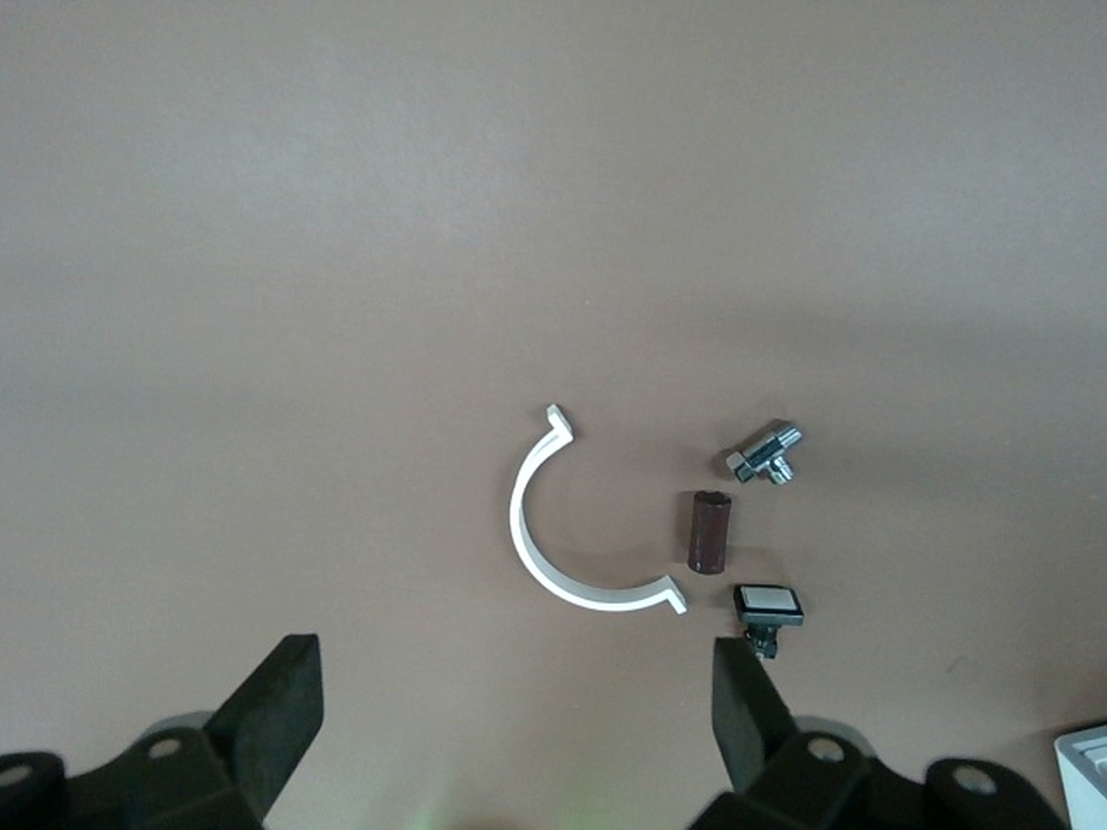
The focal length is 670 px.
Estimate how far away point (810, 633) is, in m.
0.572
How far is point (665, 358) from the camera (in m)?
0.515
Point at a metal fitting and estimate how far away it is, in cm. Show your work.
Pixel: (758, 459)
Edges: (740, 482), (802, 434)
Size in pixels = sqrt((802 - 740)^2 + (482 - 434)^2) = 78 px
Real size: about 5.9 cm
Depth = focal length * real size / size in pixels = 670 * 5.9 / 78 = 50.7 cm
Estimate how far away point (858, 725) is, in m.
0.593
